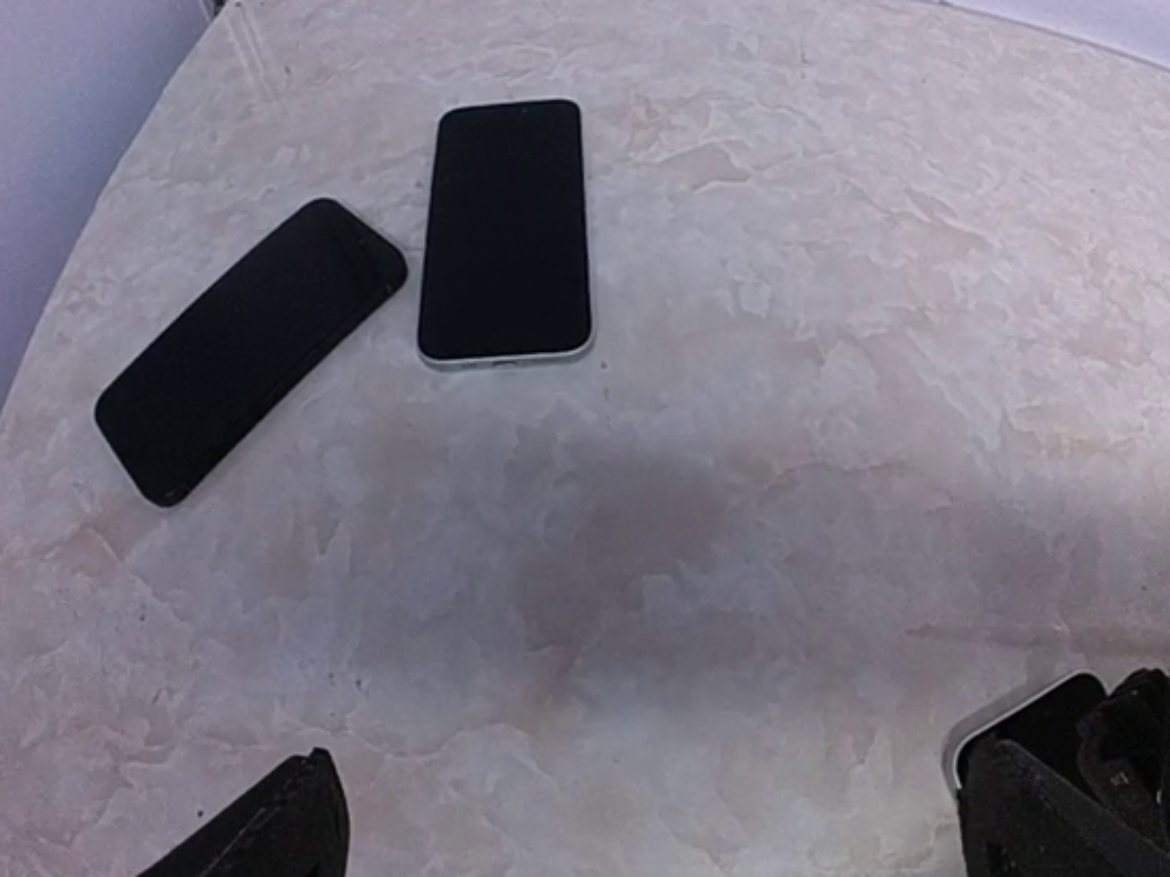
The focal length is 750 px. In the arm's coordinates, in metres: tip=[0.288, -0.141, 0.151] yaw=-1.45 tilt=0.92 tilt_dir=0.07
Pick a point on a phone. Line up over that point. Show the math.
Phone: pixel (268, 321)
Spot straight below the gripper: (622, 790)
Offset right in the picture ~ -0.148 m
Offset up in the picture ~ 0.176 m
Picture right, in the arm's axes = (cos(yaw), sin(yaw)) = (cos(-1.45), sin(-1.45)) = (0.121, -0.993)
Picture up, in the arm's axes = (-sin(yaw), cos(yaw)) = (0.993, 0.121)
Move = offset right * picture right + offset up * picture up = -0.148 * (0.121, -0.993) + 0.176 * (0.993, 0.121) = (0.157, 0.168) m
Goal = tip + move = (0.288, -0.141) + (0.157, 0.168) = (0.445, 0.027) m
Distance to move = sqrt(0.157**2 + 0.168**2) = 0.230 m
Lined up before moving (within 0.02 m)? 0.230 >= 0.02, so no
